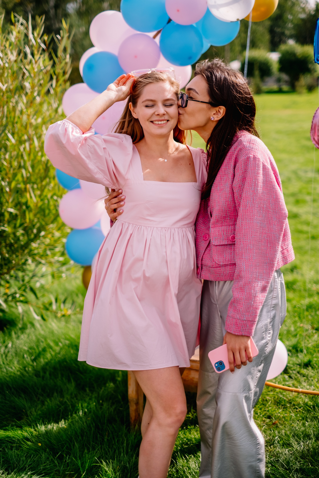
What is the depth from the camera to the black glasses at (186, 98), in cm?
229.2
